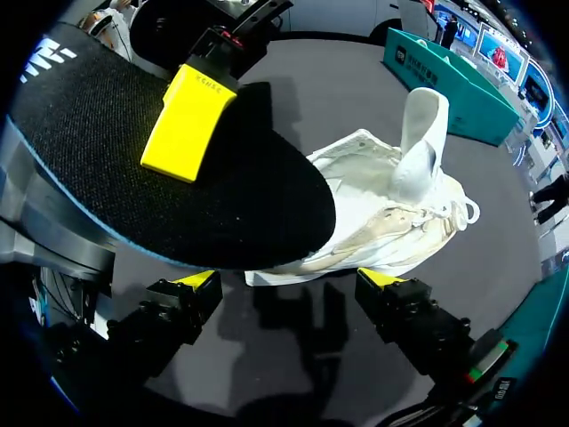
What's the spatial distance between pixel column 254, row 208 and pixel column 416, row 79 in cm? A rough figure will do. 51
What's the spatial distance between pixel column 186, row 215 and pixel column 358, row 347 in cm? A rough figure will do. 20
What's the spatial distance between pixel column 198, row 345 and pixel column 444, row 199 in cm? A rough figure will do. 29
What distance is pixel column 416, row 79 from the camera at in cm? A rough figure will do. 31
